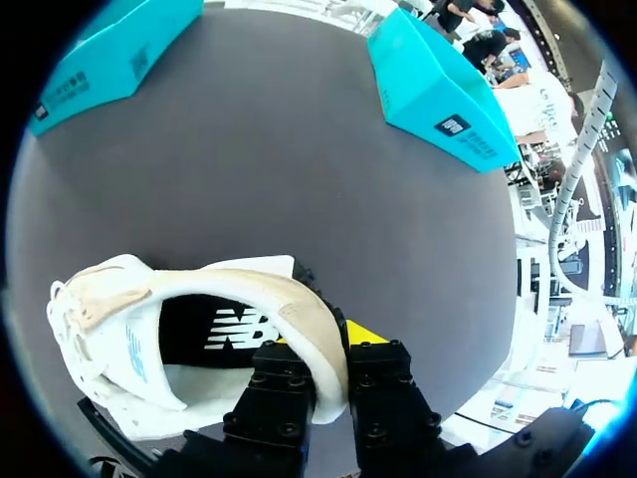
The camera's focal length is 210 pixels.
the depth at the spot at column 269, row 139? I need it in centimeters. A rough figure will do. Around 22 centimeters.
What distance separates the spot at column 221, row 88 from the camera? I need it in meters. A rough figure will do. Around 0.19 meters.
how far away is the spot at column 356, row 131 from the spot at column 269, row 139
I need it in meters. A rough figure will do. Around 0.13 meters.
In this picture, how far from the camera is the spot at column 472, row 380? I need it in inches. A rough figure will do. Around 15 inches.
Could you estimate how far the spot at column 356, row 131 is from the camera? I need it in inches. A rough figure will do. Around 11 inches.
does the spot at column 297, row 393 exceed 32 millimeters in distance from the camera Yes.
